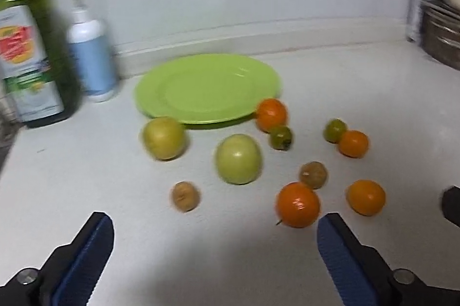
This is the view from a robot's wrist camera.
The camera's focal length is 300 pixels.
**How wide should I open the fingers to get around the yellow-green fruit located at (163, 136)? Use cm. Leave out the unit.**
4.8

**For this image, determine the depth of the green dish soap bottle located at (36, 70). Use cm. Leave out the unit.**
37.0

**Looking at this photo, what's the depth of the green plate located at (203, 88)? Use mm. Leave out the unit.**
468

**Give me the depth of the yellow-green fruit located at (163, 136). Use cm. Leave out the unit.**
31.8

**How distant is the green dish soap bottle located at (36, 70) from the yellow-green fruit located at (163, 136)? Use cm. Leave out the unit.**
23.0

